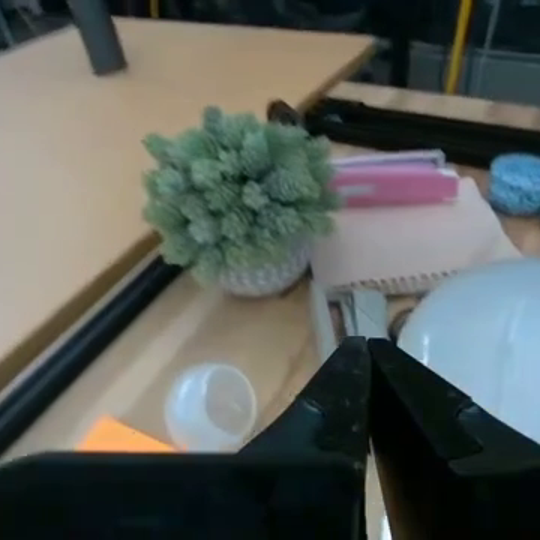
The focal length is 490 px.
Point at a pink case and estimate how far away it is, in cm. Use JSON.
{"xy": [378, 185], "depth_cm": 46.5}
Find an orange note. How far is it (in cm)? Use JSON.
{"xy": [111, 437], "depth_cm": 31.2}
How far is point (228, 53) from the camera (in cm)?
90.6
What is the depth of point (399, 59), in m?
2.298
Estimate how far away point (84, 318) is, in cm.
42.7
